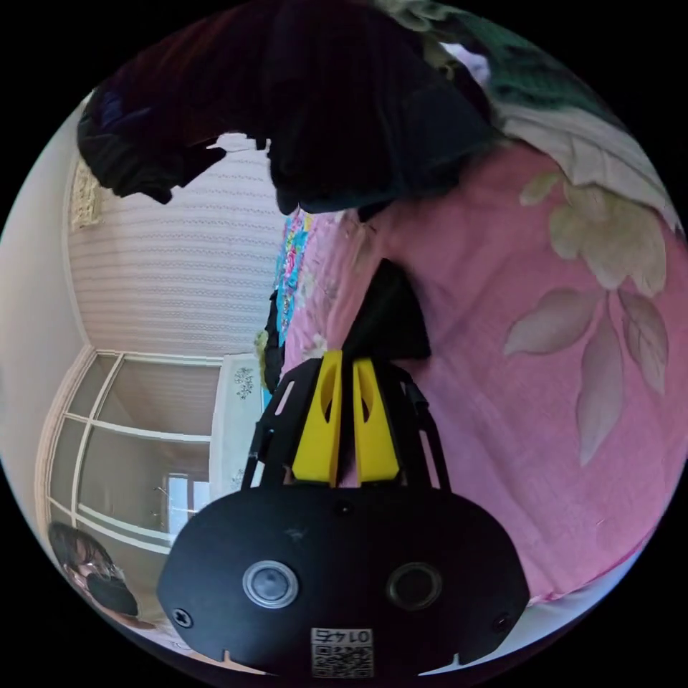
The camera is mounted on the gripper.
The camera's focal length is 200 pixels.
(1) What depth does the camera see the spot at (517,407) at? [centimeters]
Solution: 11.3 centimeters
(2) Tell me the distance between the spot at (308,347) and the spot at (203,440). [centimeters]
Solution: 203.8 centimeters
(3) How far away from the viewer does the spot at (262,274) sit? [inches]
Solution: 80.8 inches
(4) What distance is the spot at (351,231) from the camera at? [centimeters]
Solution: 38.9 centimeters
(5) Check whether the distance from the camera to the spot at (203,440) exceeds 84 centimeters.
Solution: yep
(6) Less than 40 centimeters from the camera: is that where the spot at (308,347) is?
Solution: nope
